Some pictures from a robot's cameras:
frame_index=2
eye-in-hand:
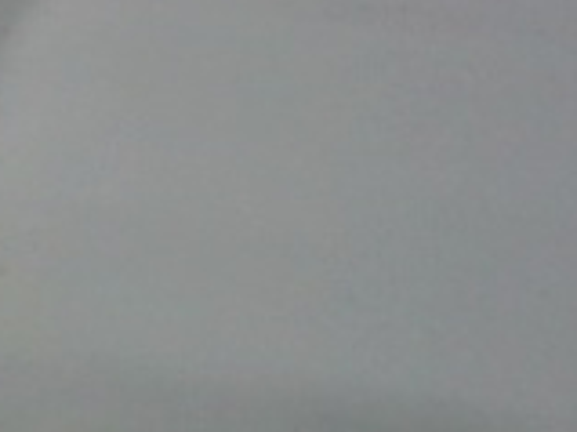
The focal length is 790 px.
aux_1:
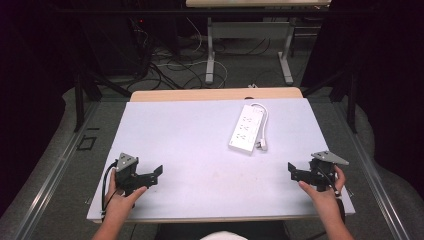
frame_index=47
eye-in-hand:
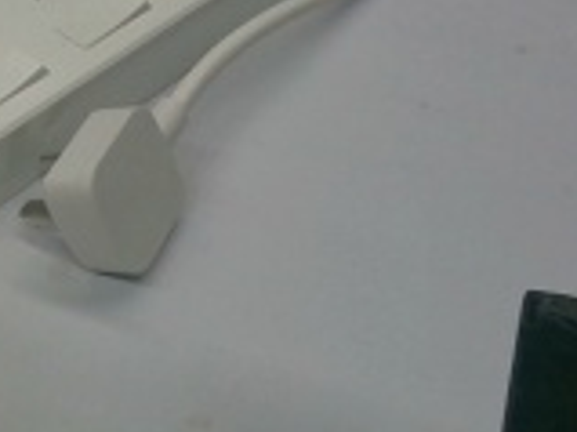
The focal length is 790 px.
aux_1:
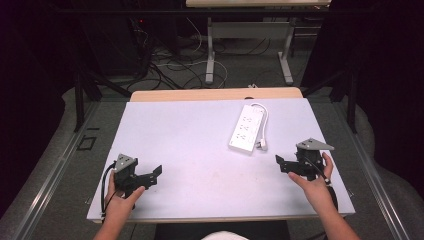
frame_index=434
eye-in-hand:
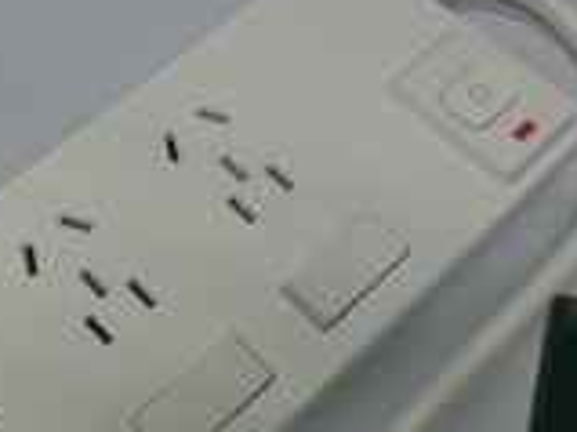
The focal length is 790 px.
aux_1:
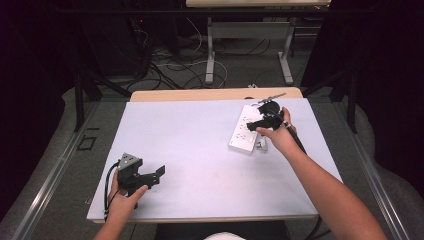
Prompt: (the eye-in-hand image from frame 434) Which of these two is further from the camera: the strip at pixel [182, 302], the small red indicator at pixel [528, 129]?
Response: I'd go with the small red indicator.

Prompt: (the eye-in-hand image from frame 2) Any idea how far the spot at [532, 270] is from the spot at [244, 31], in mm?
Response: It comes to 108 mm.

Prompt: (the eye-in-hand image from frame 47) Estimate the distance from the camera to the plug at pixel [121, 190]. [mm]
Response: Maybe 196 mm.

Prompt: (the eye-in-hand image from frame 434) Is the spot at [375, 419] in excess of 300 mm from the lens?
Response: No.

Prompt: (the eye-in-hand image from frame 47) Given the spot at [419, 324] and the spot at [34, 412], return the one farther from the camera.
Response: The spot at [419, 324], it's more distant.

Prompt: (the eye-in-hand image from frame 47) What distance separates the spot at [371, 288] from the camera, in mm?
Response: 223 mm, roughly.

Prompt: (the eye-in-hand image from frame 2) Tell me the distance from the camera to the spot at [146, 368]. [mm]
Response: I'd say 161 mm.

